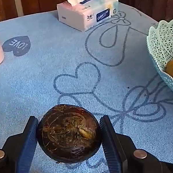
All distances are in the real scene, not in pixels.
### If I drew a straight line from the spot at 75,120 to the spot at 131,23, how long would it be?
Estimated: 352 millimeters.

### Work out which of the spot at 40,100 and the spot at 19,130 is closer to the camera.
The spot at 19,130 is closer.

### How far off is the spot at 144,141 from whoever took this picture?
197 millimeters or so.

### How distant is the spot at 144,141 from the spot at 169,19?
roughly 800 millimeters

